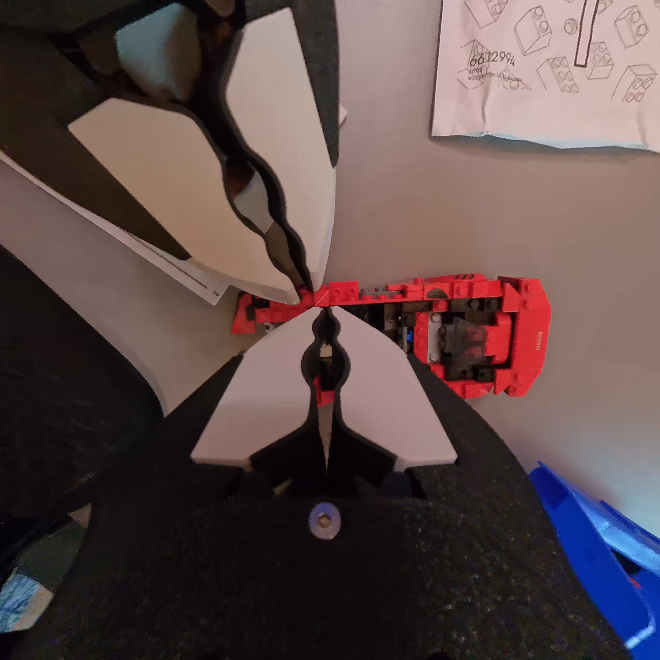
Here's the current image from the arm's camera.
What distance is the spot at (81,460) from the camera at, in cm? I'd estimate 16.5 cm.
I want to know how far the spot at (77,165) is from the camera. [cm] The depth is 6.8 cm.
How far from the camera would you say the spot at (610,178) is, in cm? It's about 15.9 cm away.
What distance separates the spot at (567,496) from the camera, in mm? I'd say 154 mm.
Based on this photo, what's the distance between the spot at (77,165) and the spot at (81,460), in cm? Looks like 17.5 cm.
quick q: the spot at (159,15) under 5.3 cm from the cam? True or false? false
